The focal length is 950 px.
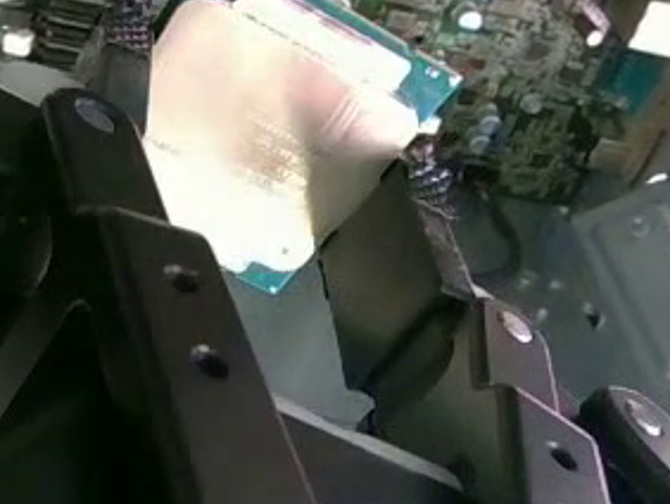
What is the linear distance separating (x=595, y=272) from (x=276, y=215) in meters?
0.189

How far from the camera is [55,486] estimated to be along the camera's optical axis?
0.224 feet

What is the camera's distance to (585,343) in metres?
0.311

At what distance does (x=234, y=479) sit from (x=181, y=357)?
0.040ft

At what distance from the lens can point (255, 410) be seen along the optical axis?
7.7 centimetres

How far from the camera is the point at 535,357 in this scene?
122 millimetres

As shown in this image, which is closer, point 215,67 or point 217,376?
point 217,376

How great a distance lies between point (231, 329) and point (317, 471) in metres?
0.015

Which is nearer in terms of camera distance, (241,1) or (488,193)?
(241,1)

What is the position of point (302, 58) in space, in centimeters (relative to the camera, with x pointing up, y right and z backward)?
(2.8, -0.5, -13.8)

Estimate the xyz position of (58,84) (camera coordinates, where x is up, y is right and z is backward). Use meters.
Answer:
(0.022, -0.036, -0.118)

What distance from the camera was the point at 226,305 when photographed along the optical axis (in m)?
0.087

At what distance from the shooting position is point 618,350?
0.298m

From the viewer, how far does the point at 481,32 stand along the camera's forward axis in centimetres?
34.1

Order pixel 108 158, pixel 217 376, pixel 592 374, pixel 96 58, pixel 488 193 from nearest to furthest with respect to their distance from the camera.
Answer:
pixel 217 376
pixel 108 158
pixel 96 58
pixel 592 374
pixel 488 193

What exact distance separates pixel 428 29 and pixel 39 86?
239 mm

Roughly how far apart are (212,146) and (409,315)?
4.0 centimetres

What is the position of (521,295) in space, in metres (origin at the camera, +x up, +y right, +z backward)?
(-0.015, 0.063, -0.339)

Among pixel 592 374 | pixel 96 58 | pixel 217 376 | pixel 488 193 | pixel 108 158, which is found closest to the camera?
pixel 217 376

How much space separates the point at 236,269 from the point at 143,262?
0.078 m

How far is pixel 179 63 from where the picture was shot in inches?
5.36

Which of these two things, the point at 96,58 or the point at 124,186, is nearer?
the point at 124,186

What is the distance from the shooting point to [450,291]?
0.129 meters
